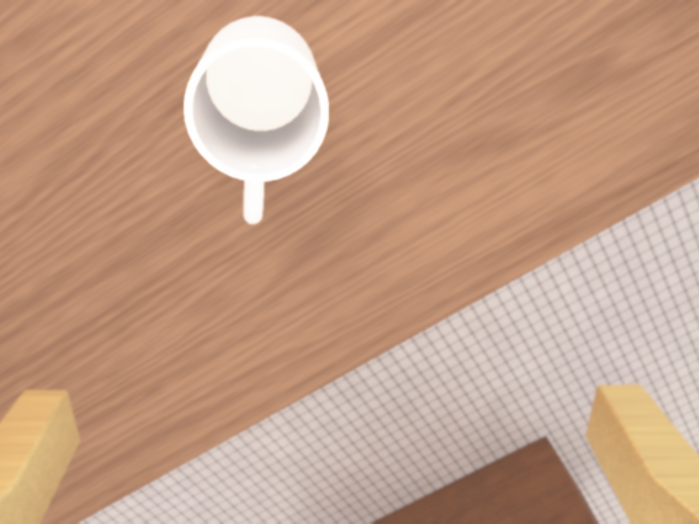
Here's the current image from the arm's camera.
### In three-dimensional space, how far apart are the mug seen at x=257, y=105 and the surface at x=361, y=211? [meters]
Somewhere around 0.097 meters.

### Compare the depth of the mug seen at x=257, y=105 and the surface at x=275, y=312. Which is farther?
Farther: the surface at x=275, y=312

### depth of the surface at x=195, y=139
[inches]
Approximately 11.6 inches.

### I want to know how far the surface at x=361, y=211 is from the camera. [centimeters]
Estimated at 41.3 centimeters.

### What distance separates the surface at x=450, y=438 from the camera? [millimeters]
Around 1774 millimeters.

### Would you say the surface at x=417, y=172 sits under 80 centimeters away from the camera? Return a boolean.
True

